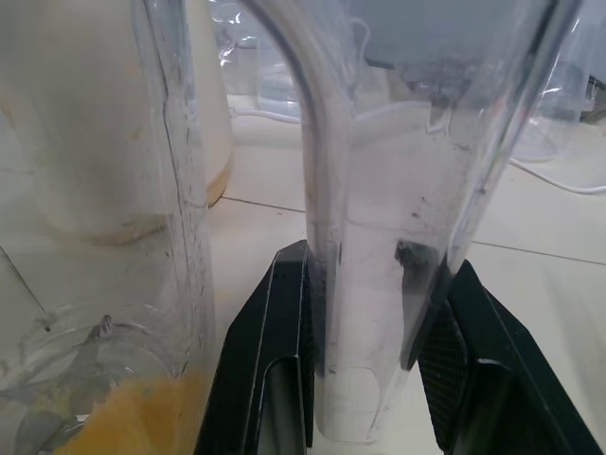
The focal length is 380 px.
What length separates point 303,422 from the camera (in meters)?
0.066

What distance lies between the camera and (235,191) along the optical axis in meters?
0.290

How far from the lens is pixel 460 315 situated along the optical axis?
64 mm

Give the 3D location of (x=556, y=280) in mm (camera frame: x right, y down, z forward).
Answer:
(172, 35, 247)

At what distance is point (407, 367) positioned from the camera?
78 millimetres

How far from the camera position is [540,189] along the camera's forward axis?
0.339 meters

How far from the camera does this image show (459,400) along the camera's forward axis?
0.203ft

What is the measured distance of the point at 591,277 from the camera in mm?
253

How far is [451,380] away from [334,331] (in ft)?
0.071

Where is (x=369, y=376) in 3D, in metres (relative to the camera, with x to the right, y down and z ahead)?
(0.015, 0.031, 0.078)

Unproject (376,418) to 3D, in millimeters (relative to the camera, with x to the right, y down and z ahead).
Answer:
(20, 48, 94)

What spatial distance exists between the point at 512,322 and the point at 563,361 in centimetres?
17.6

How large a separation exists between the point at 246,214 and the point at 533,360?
0.735ft

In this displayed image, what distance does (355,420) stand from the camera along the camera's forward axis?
0.093 metres

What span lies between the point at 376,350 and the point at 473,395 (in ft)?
0.061

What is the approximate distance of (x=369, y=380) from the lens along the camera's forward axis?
79 millimetres

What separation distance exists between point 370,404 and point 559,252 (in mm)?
253
